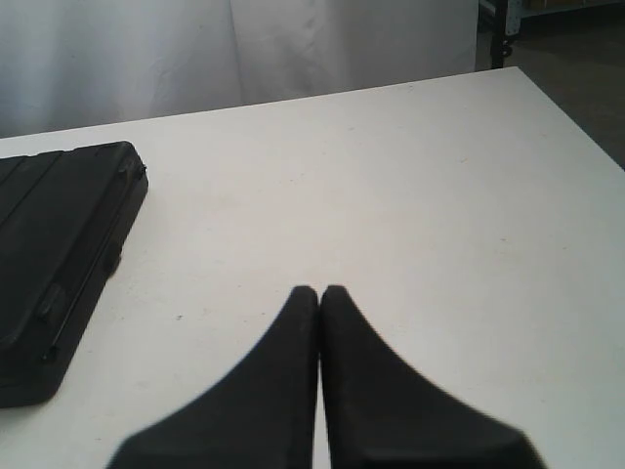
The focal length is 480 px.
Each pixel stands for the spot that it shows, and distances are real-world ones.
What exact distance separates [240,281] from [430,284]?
0.15m

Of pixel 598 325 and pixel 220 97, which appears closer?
pixel 598 325

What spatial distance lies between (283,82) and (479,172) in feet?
1.41

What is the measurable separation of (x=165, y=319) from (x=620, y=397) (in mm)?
299

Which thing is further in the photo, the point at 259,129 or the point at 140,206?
the point at 259,129

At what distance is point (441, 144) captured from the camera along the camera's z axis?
0.52m

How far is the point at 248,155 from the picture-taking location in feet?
1.80

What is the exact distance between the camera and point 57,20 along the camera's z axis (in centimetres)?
74.5

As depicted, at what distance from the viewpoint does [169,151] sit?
0.58 metres

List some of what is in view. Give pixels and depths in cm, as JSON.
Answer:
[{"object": "table", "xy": [391, 176], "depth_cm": 48.1}, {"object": "case", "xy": [59, 225], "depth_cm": 37.5}]

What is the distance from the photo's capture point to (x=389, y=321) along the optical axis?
1.098 ft

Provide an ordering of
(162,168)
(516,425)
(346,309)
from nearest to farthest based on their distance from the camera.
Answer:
(346,309) → (516,425) → (162,168)

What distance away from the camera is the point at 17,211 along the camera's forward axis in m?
0.40

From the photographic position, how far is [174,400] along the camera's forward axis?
0.31 m

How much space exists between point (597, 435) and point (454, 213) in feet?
0.67

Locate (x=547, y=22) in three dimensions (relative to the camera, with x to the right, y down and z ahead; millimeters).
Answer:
(1258, -1019, 2590)

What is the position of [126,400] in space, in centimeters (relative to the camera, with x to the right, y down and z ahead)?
(-11.9, 11.9, 31.2)

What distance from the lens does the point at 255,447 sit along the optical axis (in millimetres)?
53
